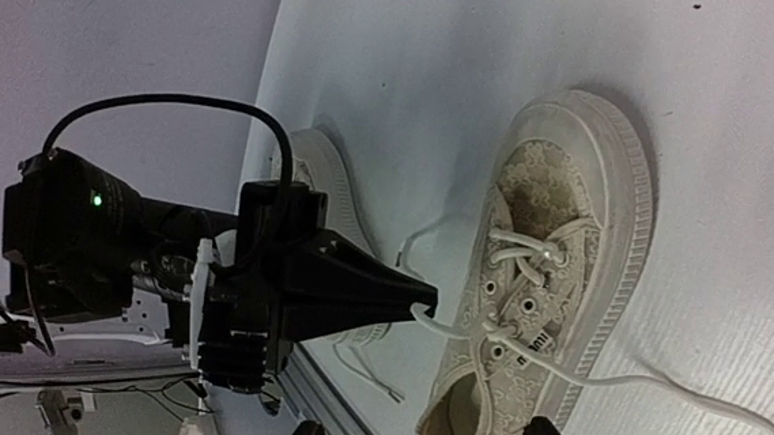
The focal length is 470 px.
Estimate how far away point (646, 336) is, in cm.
24.6
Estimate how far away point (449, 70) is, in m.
0.378
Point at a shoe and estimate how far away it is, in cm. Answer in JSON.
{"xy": [563, 235], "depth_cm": 23.7}
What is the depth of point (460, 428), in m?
0.269
